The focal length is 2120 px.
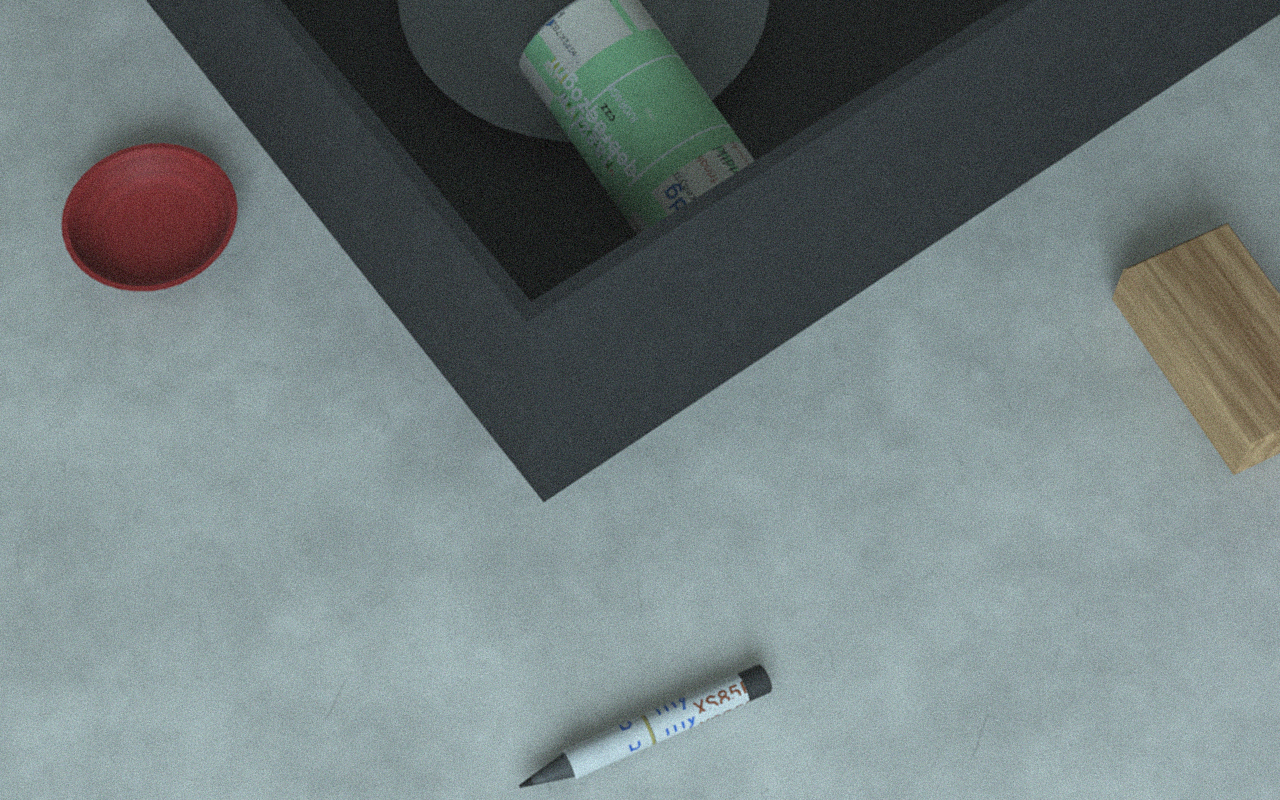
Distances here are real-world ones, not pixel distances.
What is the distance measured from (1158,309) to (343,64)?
0.43 m

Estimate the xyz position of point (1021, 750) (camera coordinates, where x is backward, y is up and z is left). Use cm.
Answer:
(-93.4, -15.4, -16.8)

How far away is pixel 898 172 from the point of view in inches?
37.76

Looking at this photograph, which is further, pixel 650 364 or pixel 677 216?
pixel 650 364

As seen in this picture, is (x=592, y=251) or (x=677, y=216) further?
(x=592, y=251)

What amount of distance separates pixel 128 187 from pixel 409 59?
6.25 inches

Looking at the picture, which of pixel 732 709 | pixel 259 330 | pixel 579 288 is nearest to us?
pixel 579 288

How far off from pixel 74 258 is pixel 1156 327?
1.705 ft

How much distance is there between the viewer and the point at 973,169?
1.01 m

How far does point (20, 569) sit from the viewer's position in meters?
0.97

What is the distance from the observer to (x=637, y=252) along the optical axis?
0.85 meters

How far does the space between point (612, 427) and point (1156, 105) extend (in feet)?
1.13

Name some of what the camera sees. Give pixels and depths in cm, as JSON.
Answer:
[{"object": "marker", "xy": [655, 726], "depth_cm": 92.5}, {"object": "bowl", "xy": [149, 217], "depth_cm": 105.6}]

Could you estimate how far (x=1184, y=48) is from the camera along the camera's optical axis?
3.508ft

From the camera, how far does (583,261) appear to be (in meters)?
1.05

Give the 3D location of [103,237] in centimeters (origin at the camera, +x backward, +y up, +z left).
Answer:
(-105.0, 8.0, 26.5)

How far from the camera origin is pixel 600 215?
3.473 ft

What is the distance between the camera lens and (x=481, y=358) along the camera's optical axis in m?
0.94
